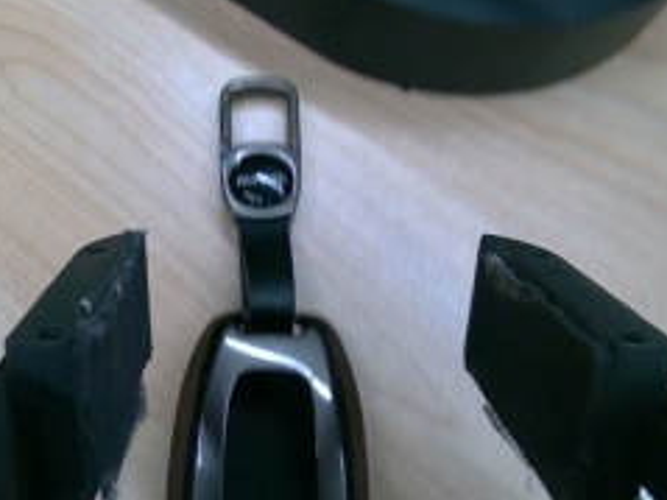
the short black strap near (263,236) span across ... 0.012 metres
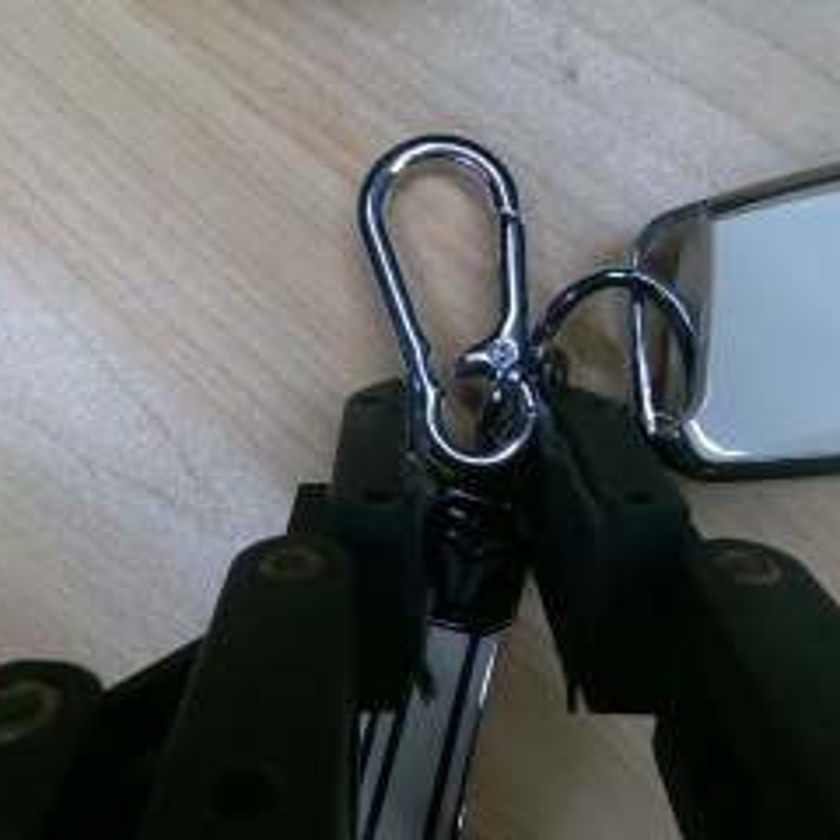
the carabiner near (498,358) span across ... 0.019 metres
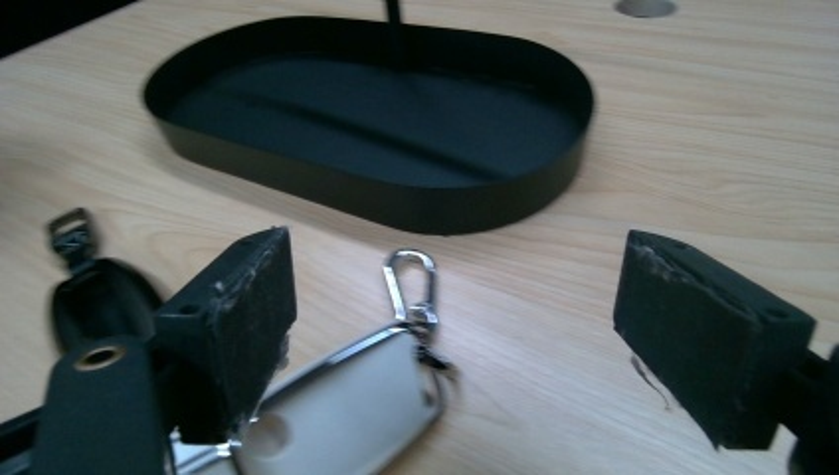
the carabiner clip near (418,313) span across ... 0.018 metres
